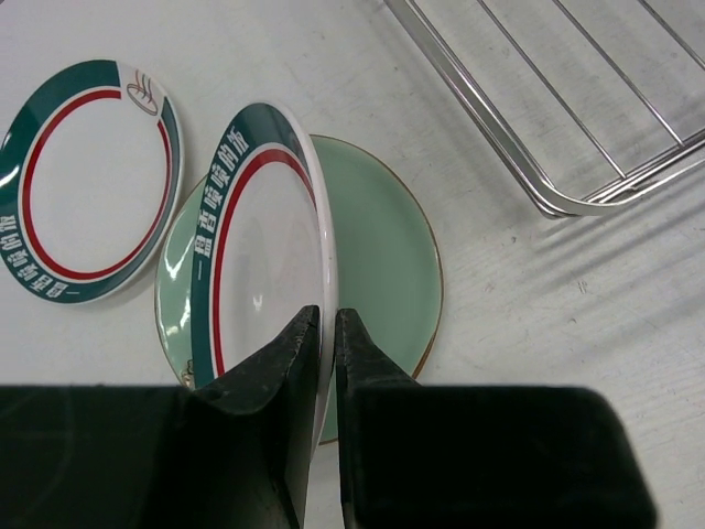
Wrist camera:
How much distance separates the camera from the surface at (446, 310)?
26.3 centimetres
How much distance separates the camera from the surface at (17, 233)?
36.7 centimetres
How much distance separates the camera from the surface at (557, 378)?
24.0 centimetres
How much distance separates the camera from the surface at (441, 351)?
26.1 centimetres
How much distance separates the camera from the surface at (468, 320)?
25.8 centimetres
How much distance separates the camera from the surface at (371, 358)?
9.5 centimetres
